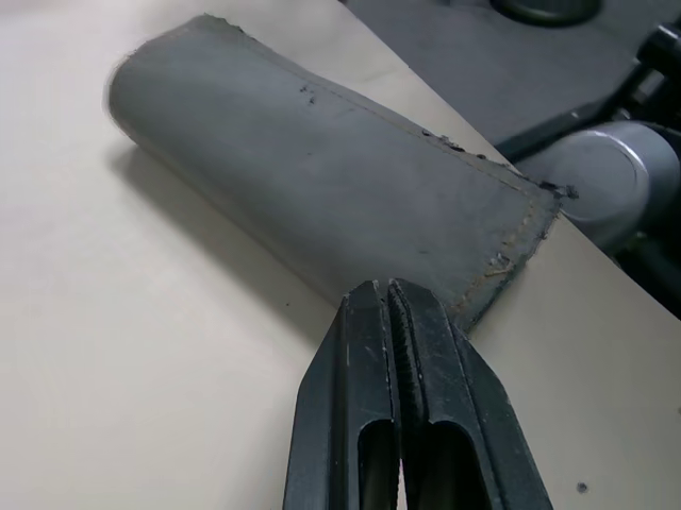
Question: In this picture, how far from the camera is the case at pixel (318, 181) (centimeters)? A rough figure will do. Write numbers in words.
Answer: twelve centimetres

Question: i need the depth for pixel (665, 318)
(in centimeters) A rough figure will do. Write numbers in words.
Answer: thirteen centimetres

Question: How much distance separates the camera from pixel (297, 407) (centimeters)? A rough figure will do. Write numbers in words.
Answer: six centimetres

Question: what is distance of pixel (204, 72) to the camera
(in centimeters) A rough figure will do. Write numbers in words.
Answer: fifteen centimetres

